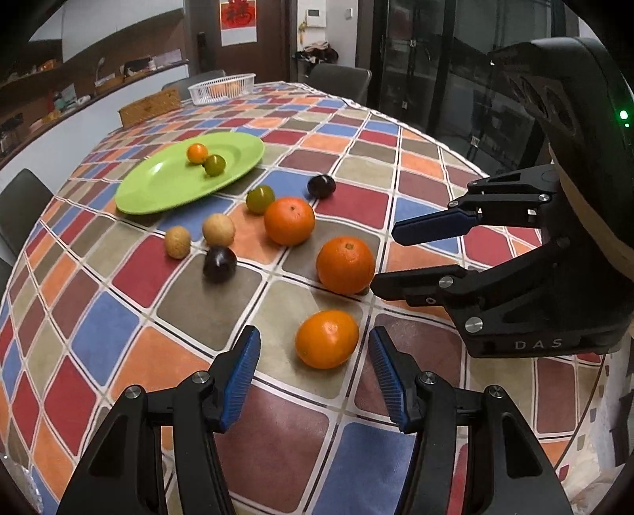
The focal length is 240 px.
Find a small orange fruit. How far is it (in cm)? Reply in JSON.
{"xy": [327, 338], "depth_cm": 12.4}
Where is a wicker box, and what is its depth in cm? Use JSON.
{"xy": [161, 102], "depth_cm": 62.6}
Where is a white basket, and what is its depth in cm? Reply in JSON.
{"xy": [232, 86], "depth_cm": 61.4}
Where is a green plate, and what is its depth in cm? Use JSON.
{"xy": [163, 181], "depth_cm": 27.4}
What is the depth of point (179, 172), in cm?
28.7
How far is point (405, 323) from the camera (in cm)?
15.7
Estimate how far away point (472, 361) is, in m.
0.136
